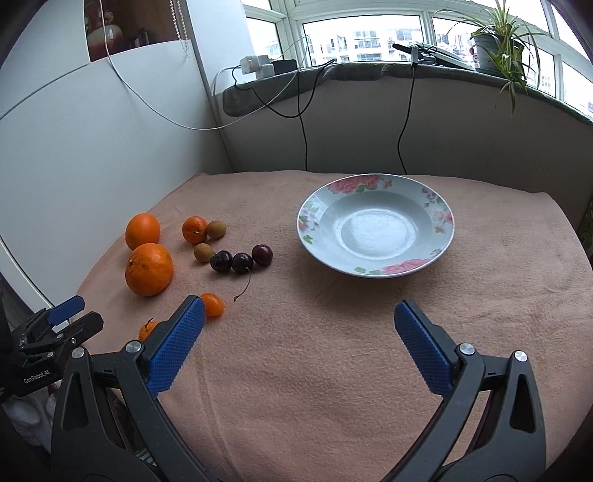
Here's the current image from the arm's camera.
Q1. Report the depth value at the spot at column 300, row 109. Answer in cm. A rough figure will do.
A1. 47 cm.

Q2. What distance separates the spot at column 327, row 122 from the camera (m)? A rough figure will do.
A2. 0.47 m.

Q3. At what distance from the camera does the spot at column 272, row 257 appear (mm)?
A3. 265 mm.

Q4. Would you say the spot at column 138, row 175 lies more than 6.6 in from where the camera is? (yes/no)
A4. Yes.

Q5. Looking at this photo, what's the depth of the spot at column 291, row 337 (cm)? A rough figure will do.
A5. 18 cm.

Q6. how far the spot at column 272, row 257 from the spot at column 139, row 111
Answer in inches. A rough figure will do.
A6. 17 in.

